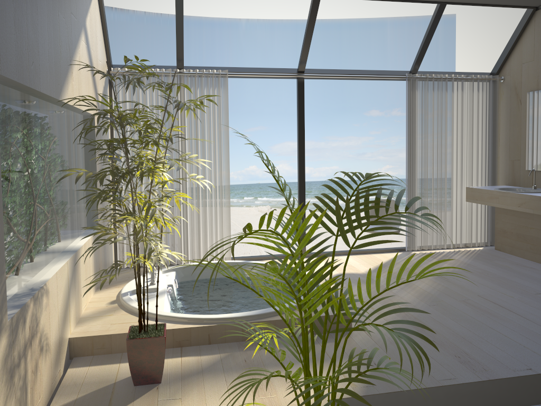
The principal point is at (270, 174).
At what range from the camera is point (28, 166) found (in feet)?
7.54

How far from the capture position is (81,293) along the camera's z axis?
3.23m

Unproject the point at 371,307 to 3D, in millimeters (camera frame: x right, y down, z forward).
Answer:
(793, 1042, 3666)

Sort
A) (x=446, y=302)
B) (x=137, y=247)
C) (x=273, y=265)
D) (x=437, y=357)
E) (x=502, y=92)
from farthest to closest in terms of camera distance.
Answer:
(x=502, y=92) → (x=446, y=302) → (x=437, y=357) → (x=137, y=247) → (x=273, y=265)

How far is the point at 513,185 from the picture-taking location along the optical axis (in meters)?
5.53

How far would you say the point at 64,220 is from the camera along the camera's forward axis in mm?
2999

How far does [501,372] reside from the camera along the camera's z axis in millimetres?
2587

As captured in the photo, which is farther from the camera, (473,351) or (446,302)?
(446,302)

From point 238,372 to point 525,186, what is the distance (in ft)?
13.8

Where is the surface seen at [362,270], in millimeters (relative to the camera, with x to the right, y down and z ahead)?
(941, 979, 4772)

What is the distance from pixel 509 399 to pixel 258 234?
2.01m

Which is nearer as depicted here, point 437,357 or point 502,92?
point 437,357

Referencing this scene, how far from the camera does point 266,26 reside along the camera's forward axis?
50.6 ft

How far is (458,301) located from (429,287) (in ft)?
1.34

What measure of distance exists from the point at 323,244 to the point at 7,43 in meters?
14.6

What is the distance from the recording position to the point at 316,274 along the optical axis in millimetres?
1715

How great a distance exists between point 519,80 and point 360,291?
191 inches

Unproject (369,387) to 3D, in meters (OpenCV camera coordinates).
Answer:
(0.52, 1.11, 2.45)

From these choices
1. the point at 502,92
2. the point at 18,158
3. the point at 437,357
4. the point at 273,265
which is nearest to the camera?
the point at 273,265

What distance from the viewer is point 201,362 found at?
9.05 ft

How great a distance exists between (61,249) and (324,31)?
45.9ft

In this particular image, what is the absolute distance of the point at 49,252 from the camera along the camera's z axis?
2636mm

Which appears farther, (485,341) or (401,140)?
(401,140)
